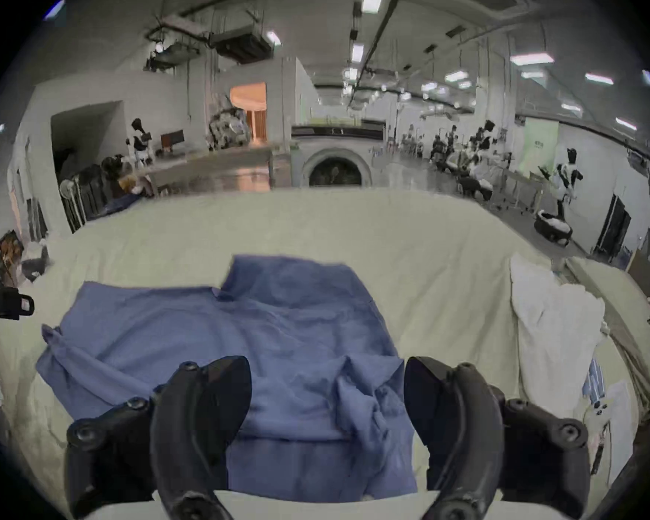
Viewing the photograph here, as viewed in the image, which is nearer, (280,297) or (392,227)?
(280,297)

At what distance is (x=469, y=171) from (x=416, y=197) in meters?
3.736

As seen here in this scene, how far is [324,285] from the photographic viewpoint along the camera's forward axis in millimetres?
301

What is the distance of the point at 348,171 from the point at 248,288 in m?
1.202

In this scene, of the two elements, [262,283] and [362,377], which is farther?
[262,283]

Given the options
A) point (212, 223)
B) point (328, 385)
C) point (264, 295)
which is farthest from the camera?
point (212, 223)

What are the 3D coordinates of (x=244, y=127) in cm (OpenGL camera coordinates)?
(-46.4, 76.8, -100.7)

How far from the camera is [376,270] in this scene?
14.19 inches

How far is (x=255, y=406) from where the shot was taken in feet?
0.561

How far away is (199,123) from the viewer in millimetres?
4280

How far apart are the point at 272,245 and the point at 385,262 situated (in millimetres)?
229

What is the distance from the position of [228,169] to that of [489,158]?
4.200 metres

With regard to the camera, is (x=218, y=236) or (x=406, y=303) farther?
(x=218, y=236)

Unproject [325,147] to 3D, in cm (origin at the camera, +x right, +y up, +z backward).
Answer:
(0.3, 68.7, -117.3)

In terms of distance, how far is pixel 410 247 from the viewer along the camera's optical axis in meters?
0.428

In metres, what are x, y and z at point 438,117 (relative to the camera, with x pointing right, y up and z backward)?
(3.818, 4.866, -5.399)

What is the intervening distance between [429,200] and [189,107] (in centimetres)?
660.6

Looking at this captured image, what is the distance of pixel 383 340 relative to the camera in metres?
0.230

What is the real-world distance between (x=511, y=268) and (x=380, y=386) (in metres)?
0.425

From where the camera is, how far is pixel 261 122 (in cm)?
512.6

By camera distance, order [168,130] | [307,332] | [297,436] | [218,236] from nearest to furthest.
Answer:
[297,436], [307,332], [218,236], [168,130]

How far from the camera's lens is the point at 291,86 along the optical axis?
4.514 meters

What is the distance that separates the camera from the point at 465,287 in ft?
1.052
